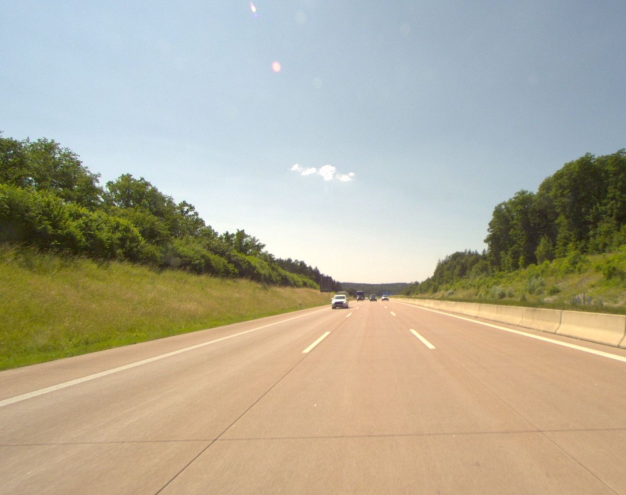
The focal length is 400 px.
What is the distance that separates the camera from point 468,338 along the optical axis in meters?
13.0

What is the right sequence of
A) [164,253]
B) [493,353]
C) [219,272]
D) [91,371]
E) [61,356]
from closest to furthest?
[493,353] < [91,371] < [61,356] < [164,253] < [219,272]

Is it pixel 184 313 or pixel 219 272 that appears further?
pixel 219 272

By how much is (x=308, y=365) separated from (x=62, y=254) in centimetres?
2582

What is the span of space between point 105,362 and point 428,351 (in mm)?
8950

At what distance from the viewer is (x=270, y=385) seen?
24.4 feet

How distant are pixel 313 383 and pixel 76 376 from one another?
5887 mm

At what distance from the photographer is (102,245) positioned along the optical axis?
31.8 meters

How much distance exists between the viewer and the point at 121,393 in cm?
750

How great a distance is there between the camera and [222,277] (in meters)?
51.8

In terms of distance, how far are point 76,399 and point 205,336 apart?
34.9 ft

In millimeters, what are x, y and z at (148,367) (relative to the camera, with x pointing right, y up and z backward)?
(-4015, -3065, -10358)

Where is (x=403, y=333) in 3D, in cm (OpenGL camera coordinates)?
(374, -352, -1545)

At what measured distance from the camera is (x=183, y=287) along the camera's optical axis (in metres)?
34.4

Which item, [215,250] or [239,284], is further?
[215,250]

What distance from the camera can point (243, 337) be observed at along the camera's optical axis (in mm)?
17019

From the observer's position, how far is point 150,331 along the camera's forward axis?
70.4 feet

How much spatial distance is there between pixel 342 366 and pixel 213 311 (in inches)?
941

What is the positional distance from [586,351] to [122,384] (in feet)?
35.9

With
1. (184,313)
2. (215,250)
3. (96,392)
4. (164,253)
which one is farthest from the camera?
(215,250)

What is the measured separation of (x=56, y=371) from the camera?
1046cm

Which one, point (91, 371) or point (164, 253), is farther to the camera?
point (164, 253)

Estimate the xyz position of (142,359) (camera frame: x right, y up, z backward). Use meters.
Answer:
(-4.73, -3.26, -11.84)
